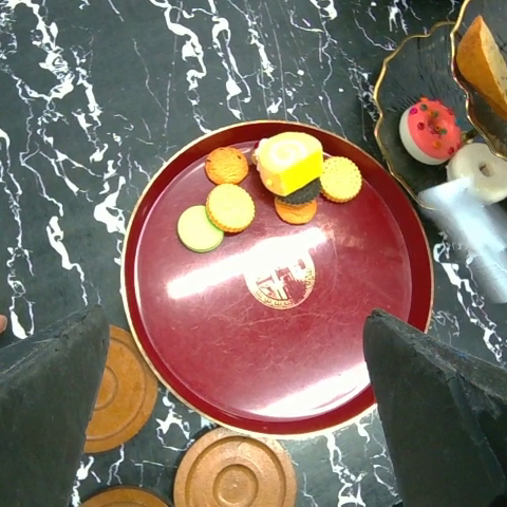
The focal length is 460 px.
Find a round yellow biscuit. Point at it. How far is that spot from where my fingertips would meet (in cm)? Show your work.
Where the fingertips would meet: pixel (233, 312), depth: about 14.9 cm
Round yellow biscuit: pixel (340, 176), depth: about 46.9 cm
Ahead = object depth - fingertip depth = 46.9 - 14.9 = 32.0 cm
Right of the fingertips: about 10.5 cm
Down from the fingertips: about -10.1 cm
Distance = sqrt(ahead^2 + right^2 + down^2) = sqrt(32.0^2 + 10.5^2 + (-10.1)^2) = 35.2 cm
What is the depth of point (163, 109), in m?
0.467
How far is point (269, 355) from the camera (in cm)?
43.4
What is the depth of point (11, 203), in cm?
42.5
